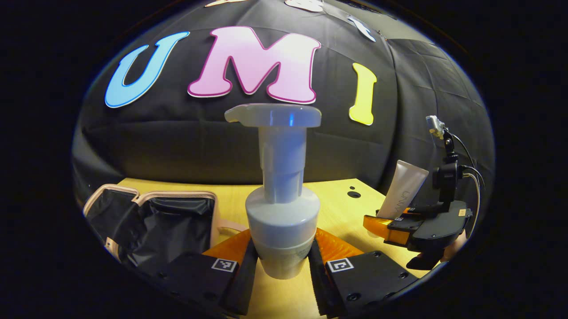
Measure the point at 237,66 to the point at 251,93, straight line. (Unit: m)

0.105

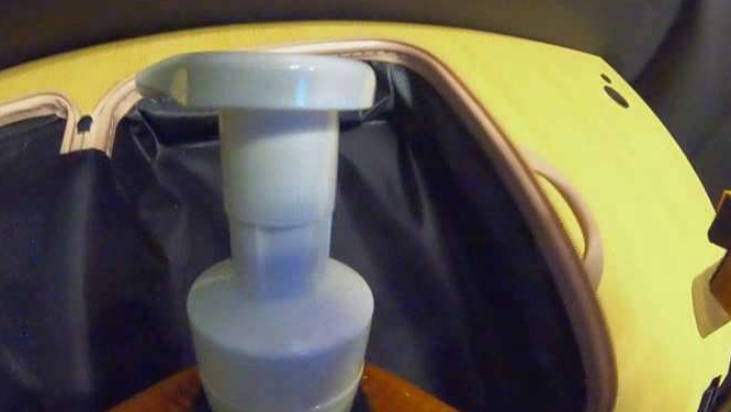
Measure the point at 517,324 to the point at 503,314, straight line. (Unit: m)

0.012

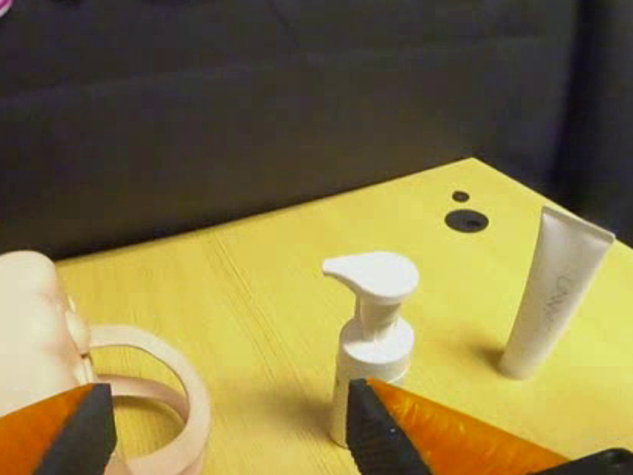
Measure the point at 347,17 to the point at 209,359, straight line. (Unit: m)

0.397

